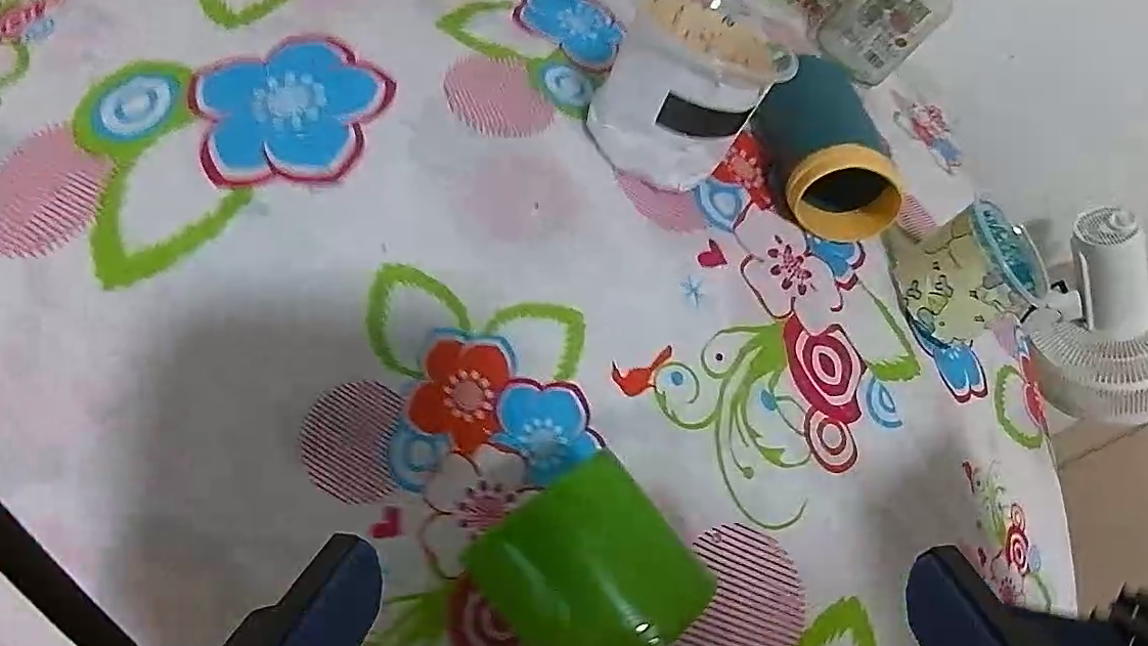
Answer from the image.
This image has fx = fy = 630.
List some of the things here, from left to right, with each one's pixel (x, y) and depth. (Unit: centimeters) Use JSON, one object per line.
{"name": "teal and yellow cup", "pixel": [834, 169], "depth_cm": 28.6}
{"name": "teal and yellow cup", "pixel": [980, 267], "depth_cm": 29.5}

